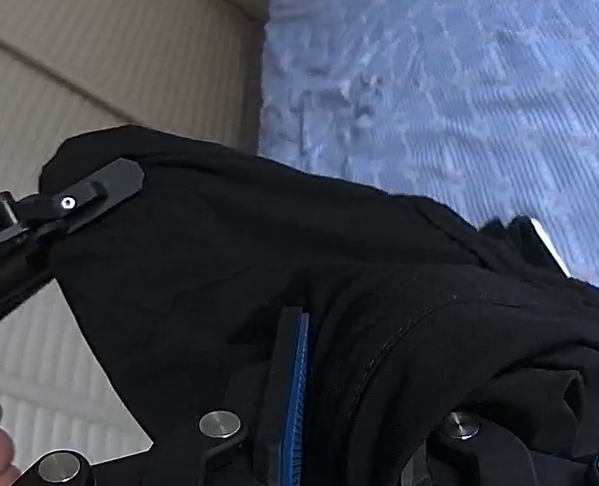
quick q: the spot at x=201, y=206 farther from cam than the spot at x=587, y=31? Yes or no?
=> no
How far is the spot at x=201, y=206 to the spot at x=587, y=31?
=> about 526 mm
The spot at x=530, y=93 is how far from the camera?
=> about 538 mm
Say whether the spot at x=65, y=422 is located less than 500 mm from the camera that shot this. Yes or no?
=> no
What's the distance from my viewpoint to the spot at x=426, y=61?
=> about 701 mm
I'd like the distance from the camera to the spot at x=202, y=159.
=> about 191 mm
